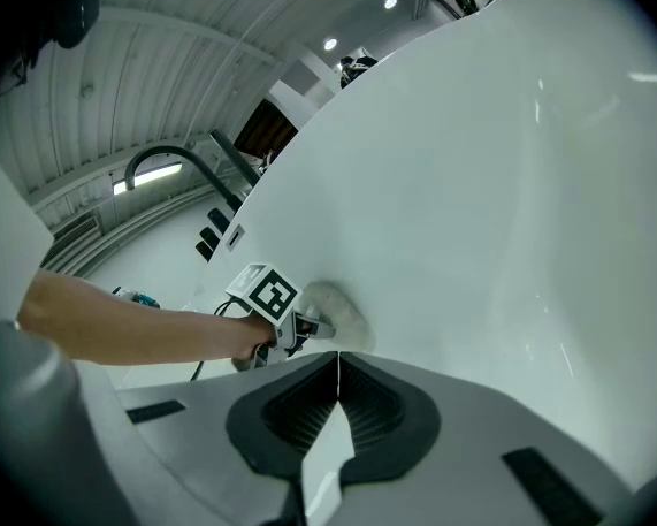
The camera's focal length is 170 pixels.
Query: I'm checking: the point at (331,343) further than 20 centimetres from the camera? True or false?
Result: True.
Query: Depth comparison between the point at (211,200) and the point at (237,337): which is farther?
Result: The point at (211,200).
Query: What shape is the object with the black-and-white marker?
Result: It is shaped like a cube.
Query: Depth estimate for the curved faucet near (200,166), please. Use cm. No need to be exact. Write numbers in words.
Result: Thirty-eight centimetres.
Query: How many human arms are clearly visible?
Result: One human arm is clearly visible.
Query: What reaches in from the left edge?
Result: A person's bare arm
